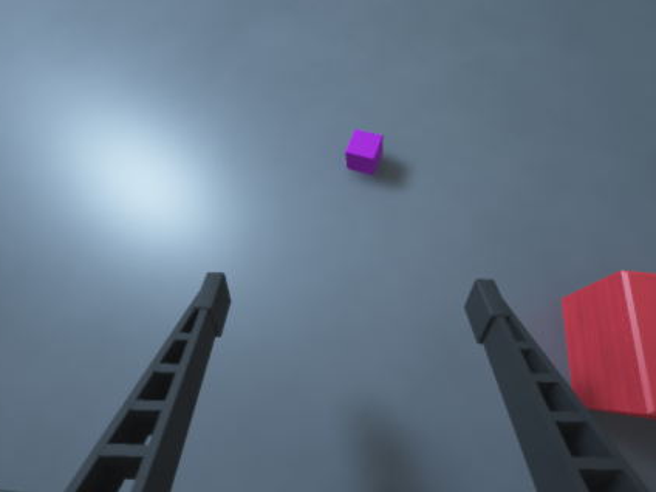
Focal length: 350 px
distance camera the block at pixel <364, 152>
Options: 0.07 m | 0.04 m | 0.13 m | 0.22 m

0.22 m

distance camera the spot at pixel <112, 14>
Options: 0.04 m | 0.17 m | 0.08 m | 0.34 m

0.34 m

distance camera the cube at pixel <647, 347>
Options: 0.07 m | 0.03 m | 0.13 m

0.13 m

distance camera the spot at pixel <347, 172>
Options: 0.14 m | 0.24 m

0.24 m

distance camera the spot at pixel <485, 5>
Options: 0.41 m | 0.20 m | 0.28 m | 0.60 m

0.28 m

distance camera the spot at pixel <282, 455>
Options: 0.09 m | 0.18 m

0.18 m

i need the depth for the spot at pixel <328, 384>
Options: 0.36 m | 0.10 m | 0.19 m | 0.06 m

0.19 m

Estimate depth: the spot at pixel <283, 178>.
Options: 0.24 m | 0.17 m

0.24 m

